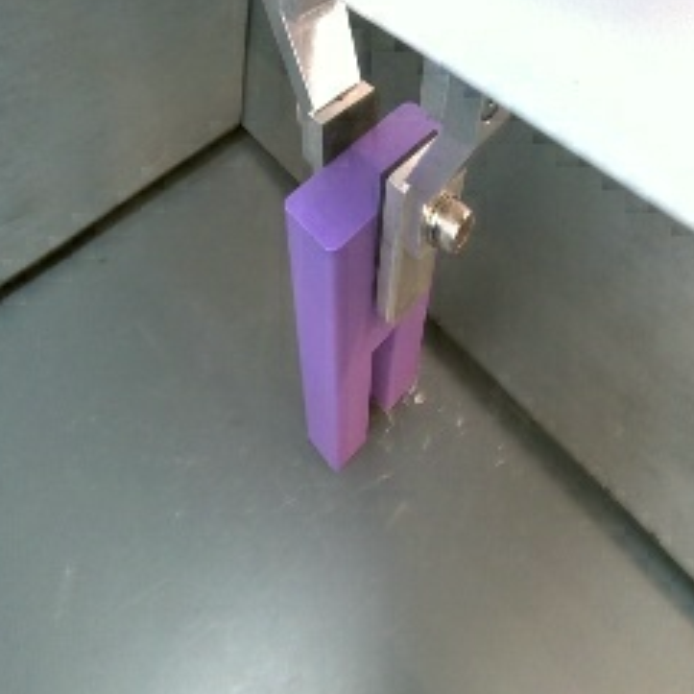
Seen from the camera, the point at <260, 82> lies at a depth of 28.8 centimetres.
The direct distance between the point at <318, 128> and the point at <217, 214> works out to 15.0 centimetres.
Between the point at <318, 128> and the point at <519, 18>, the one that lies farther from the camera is the point at <318, 128>.
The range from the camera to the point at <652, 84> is 5.7 centimetres.
